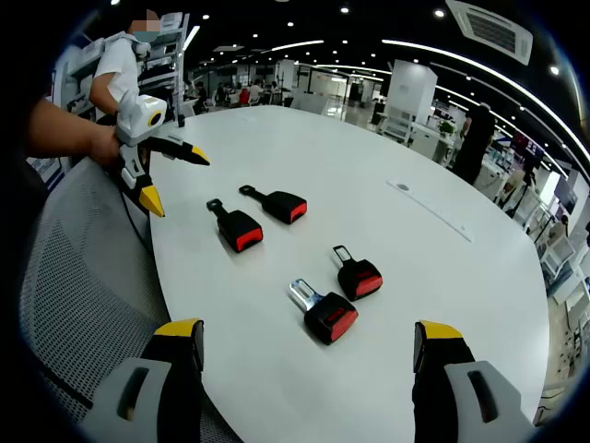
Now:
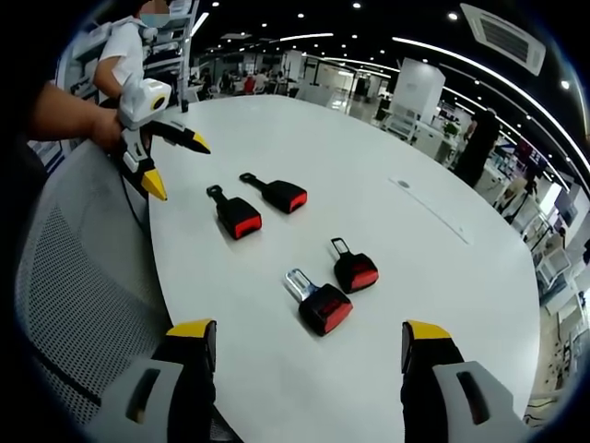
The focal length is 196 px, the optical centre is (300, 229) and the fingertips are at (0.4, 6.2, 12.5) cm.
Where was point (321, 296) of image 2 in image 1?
[325, 305]
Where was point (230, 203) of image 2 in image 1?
[231, 216]
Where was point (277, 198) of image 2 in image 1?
[277, 209]
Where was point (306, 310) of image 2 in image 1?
[312, 319]
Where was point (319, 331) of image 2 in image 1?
[325, 340]
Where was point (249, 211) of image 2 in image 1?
[250, 224]
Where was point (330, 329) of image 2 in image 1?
[336, 338]
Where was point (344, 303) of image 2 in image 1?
[349, 310]
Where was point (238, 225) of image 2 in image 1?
[239, 238]
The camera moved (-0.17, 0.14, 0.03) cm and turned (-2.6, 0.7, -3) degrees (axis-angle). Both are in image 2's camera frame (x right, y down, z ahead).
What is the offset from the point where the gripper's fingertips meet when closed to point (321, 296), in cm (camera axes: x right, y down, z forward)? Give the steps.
Same point in image 1: (325, 305)
Lens distortion: small
With the camera's turn undone = (325, 305) rotated by (2.6, -0.7, 3) degrees = (318, 296)
Shift in x = 318 - 321 = -3 px, too small to triangulate
Depth ≈ 21.8 cm
Right of the camera ≈ 2.3 cm
Down from the camera ≈ 7.8 cm
From the fingertips = (right, down, depth) - fingertips = (2.3, 7.8, 21.8) - (0.4, 6.2, 12.5) = (1.9, 1.6, 9.3) cm
Between the fingers? no
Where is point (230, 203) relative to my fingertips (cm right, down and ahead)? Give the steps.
Same point in image 1: (231, 216)
Lens distortion: small
With the camera's turn undone = (231, 216) rotated by (2.6, -0.7, 3) degrees = (229, 203)
Shift in x = 229 - 230 = -1 px, too small to triangulate
Depth ≈ 30.2 cm
Right of the camera ≈ -11.3 cm
Down from the camera ≈ -4.2 cm
From the fingertips = (right, down, depth) - fingertips = (-11.3, -4.2, 30.2) - (0.4, 6.2, 12.5) = (-11.7, -10.4, 17.7) cm
Between the fingers? no
